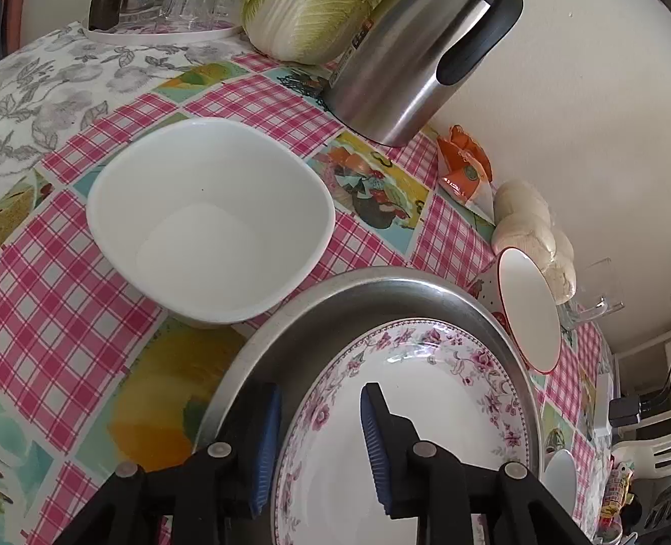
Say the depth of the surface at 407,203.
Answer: Around 11.7 inches.
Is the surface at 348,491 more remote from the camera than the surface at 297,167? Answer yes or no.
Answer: No.
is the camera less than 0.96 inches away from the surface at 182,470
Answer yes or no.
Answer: No.
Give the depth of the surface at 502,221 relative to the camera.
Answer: Around 12.9 inches.
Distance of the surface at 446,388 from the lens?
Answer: Around 6.9 inches.
